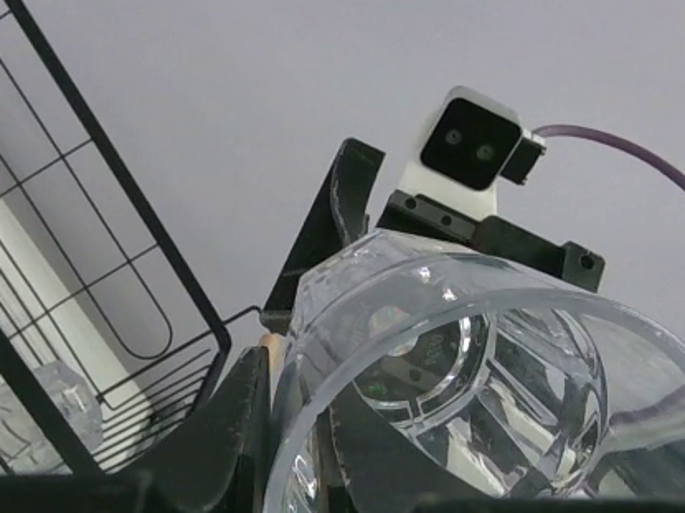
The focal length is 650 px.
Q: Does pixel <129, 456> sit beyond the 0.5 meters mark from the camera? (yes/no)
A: yes
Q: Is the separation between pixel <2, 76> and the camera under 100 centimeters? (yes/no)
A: yes
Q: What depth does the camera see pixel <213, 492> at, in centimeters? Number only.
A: 6.7
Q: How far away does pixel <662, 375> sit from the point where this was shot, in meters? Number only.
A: 0.130
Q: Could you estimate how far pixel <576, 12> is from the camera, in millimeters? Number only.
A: 683
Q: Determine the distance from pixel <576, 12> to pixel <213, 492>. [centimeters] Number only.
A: 71.9
